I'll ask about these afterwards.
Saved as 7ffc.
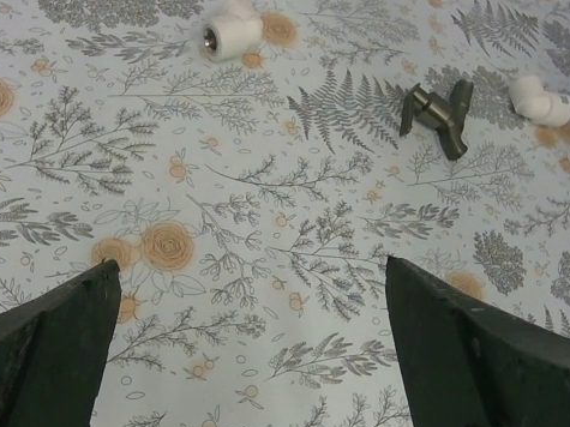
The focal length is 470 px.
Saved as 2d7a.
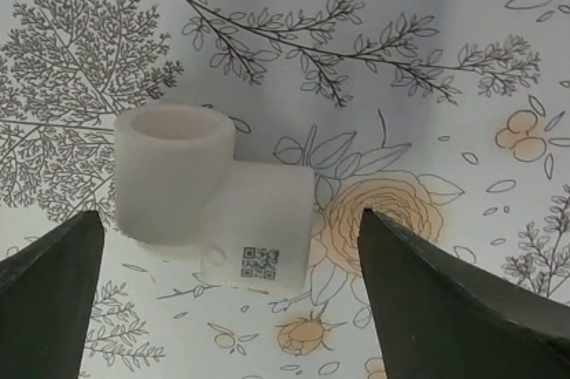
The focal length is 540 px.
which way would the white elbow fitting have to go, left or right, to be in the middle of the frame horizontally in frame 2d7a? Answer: Right
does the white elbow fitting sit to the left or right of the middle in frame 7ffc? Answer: Right
